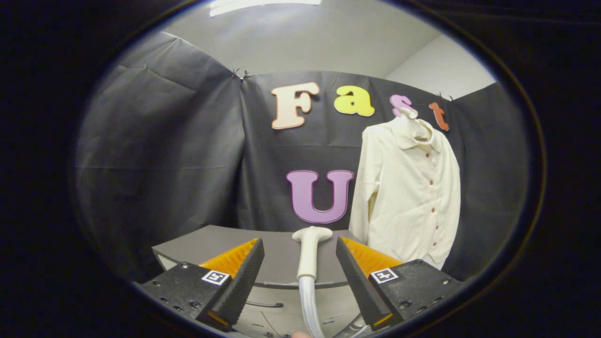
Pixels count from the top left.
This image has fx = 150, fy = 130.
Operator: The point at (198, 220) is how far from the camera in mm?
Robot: 450
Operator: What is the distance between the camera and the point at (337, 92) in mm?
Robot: 766
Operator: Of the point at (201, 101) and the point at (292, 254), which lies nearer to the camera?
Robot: point at (292, 254)
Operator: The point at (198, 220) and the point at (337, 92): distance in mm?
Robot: 1005
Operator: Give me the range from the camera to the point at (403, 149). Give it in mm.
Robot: 372
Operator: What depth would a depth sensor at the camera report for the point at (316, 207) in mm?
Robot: 700
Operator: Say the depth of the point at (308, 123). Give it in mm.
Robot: 735
